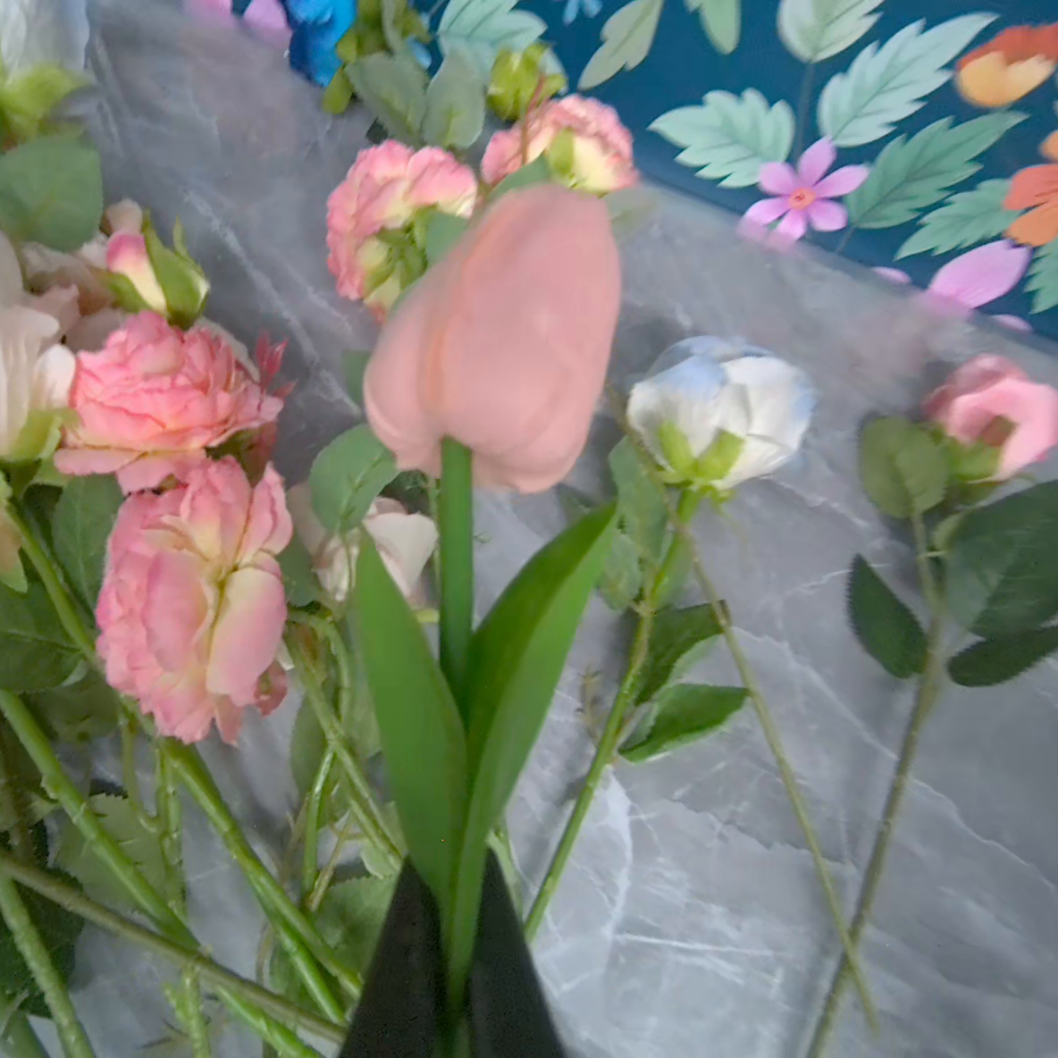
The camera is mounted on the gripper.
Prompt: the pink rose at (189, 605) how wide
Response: 4.6 cm

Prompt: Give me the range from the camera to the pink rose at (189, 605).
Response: 15.7 cm

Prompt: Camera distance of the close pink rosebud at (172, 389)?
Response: 17.1 cm

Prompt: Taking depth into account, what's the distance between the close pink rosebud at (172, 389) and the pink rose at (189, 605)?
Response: 5.9 cm

